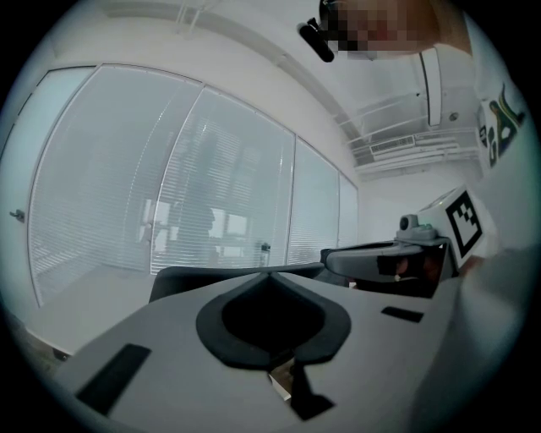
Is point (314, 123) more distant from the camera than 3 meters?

no

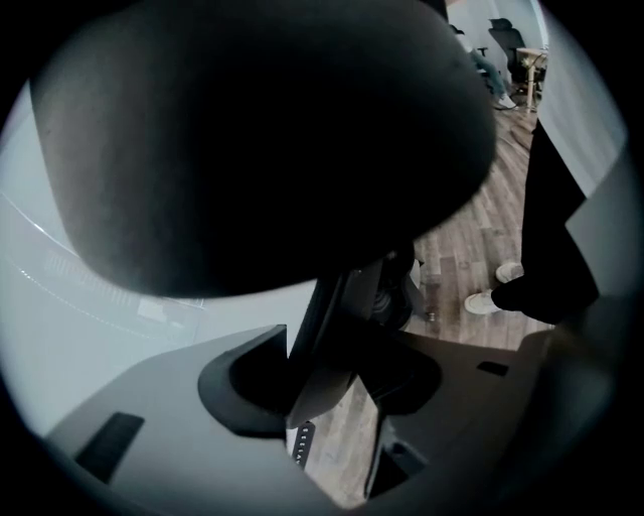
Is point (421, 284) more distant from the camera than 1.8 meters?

no

